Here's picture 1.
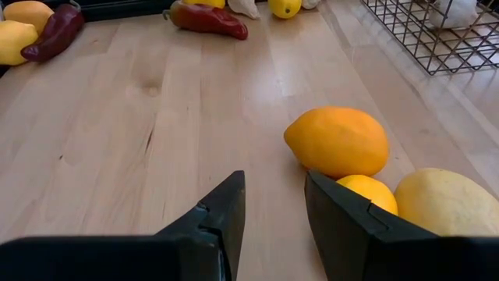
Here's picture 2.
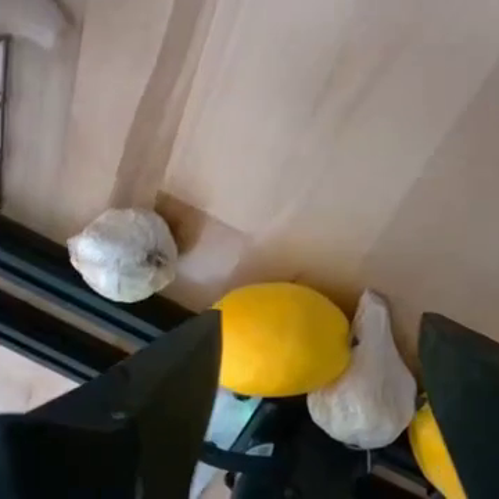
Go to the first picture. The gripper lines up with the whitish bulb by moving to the right.
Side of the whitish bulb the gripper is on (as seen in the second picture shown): left
